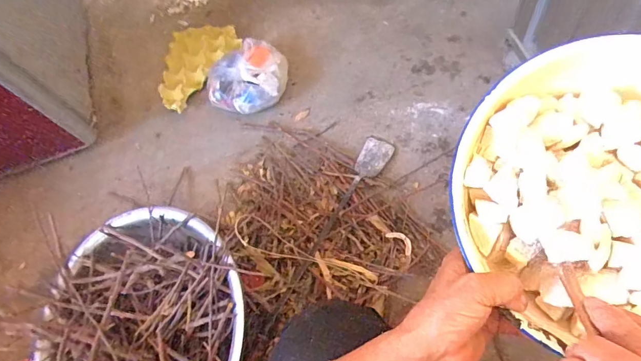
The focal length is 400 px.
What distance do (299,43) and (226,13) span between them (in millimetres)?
224

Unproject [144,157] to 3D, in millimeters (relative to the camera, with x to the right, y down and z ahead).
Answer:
(-402, -51, 955)

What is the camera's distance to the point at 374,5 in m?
1.07

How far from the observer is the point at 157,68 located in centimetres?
105.0

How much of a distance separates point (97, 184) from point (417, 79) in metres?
0.78

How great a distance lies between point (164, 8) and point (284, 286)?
841mm

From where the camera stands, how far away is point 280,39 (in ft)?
3.49

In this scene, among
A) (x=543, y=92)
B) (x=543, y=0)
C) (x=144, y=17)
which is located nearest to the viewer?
(x=543, y=92)

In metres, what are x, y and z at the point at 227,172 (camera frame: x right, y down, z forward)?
(-0.209, -0.017, 0.935)

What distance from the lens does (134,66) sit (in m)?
1.05

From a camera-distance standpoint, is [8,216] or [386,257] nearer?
[386,257]

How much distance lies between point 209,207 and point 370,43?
0.56 metres

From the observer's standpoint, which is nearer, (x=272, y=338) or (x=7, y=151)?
(x=272, y=338)

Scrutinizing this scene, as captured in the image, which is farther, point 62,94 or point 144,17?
point 144,17

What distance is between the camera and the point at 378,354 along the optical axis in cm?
29.0

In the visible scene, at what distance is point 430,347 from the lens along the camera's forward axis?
0.28 m

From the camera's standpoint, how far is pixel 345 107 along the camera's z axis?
0.96m

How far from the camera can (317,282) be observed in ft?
2.45

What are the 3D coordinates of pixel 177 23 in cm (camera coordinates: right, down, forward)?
(-37.4, -40.9, 110.7)

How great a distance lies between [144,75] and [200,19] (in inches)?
8.68

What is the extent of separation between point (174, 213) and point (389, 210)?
0.41 m

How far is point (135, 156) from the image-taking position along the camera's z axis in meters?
0.96

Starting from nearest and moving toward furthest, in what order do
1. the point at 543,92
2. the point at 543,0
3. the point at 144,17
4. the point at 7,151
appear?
the point at 543,92 < the point at 543,0 < the point at 7,151 < the point at 144,17
